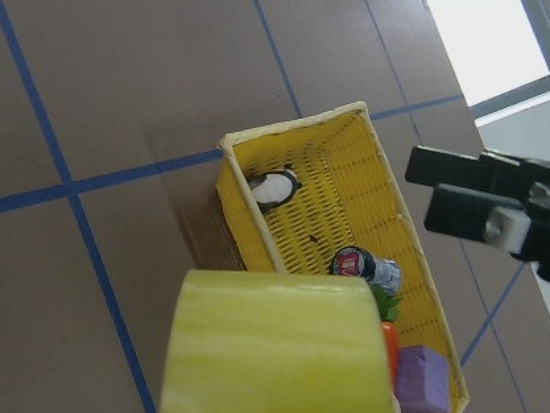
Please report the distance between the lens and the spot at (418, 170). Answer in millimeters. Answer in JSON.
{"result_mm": 447}
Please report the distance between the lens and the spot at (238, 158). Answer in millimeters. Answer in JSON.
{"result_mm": 584}
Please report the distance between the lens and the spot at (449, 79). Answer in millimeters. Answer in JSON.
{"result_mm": 1387}
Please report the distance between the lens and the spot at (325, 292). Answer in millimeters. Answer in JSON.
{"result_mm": 169}
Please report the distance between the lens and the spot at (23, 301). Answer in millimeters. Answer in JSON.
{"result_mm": 394}
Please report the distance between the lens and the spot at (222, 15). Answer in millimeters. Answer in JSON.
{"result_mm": 701}
